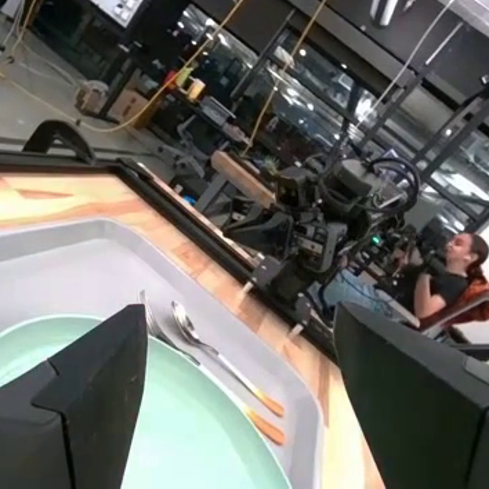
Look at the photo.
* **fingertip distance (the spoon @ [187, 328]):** 0.388 m
